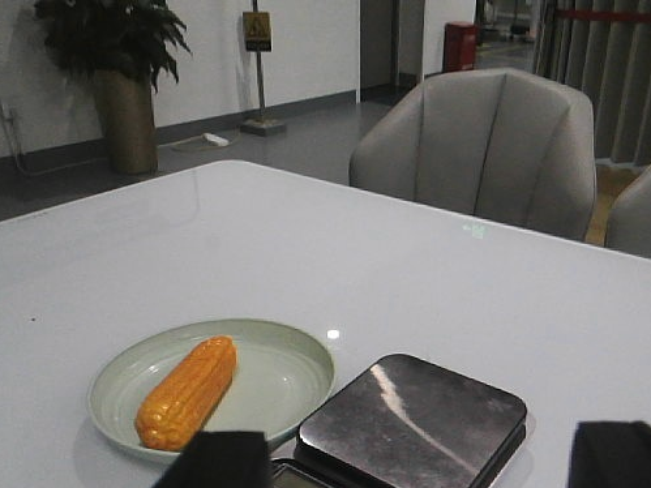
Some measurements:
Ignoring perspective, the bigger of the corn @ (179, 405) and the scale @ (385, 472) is the scale.
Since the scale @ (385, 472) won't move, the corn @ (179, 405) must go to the right in the image to meet it.
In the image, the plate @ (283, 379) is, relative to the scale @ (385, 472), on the left.
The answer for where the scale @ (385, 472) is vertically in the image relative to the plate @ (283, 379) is down.
